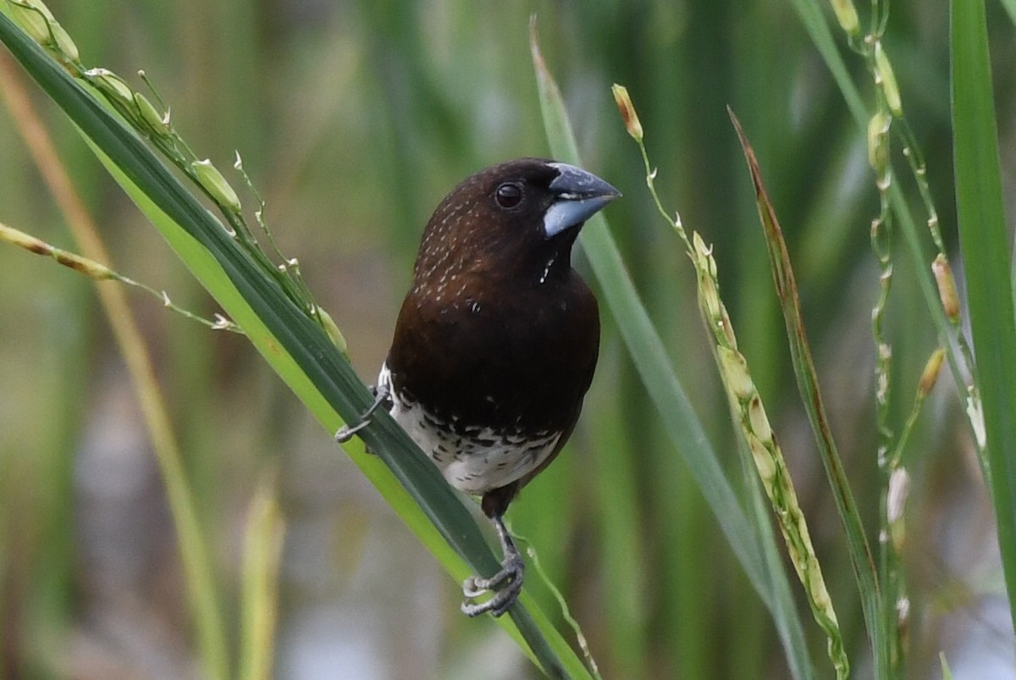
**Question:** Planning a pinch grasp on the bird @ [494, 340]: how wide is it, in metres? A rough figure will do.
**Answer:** I'd put it at 0.04 m.

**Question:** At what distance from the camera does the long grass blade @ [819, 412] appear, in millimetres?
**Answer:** Looks like 312 mm.

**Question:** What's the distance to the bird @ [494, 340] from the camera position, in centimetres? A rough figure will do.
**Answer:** It's 42 cm away.

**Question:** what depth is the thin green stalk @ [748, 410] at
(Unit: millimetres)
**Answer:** 307 mm or so.

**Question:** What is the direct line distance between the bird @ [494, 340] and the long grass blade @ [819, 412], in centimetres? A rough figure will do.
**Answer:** approx 12 cm

